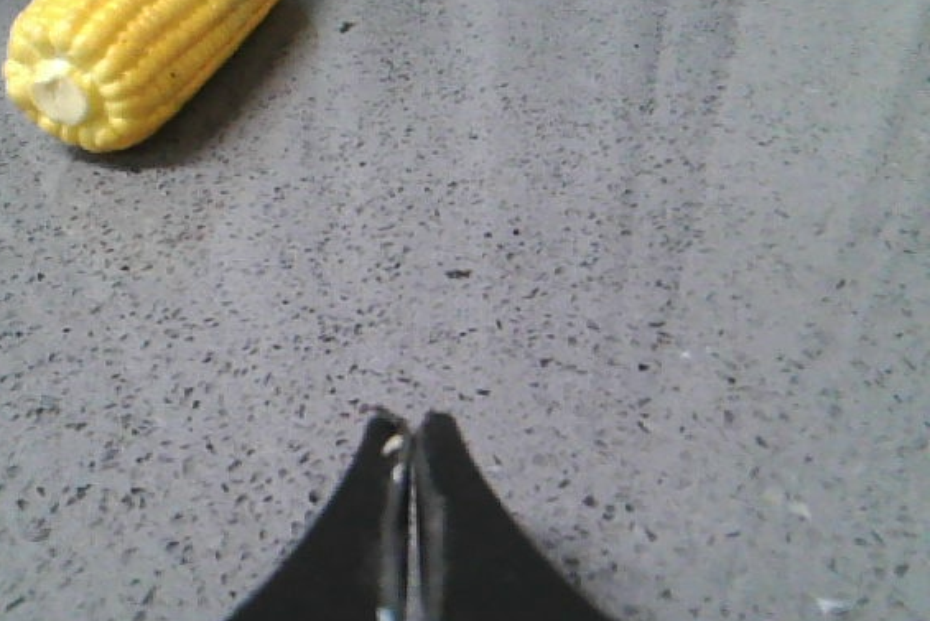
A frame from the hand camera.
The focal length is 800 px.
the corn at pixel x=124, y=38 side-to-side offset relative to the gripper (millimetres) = left: 79
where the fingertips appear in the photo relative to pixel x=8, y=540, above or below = above
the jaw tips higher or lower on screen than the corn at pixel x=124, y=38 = lower
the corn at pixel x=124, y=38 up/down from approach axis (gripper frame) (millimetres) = up: 47
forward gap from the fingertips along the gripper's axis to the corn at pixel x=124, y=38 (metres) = 0.138
